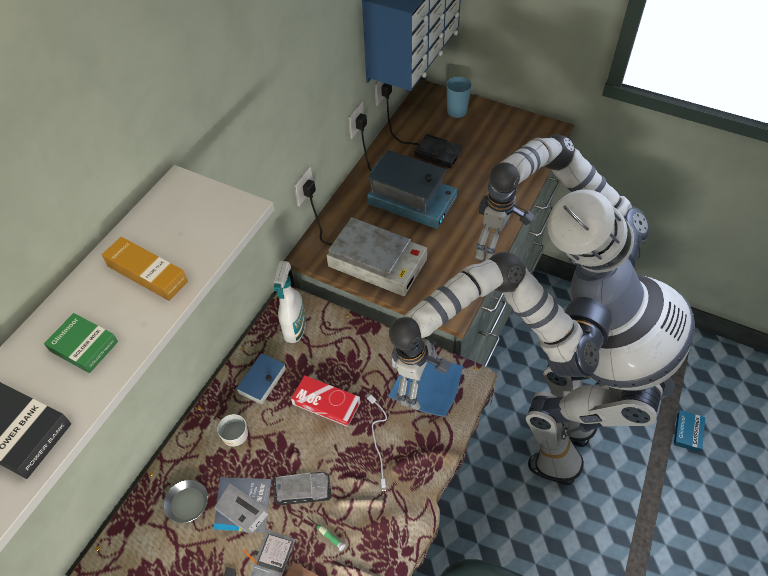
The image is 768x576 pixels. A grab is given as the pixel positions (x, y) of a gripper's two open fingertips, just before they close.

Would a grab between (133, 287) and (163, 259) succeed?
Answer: Yes

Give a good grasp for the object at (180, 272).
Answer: [[131, 290], [164, 257]]

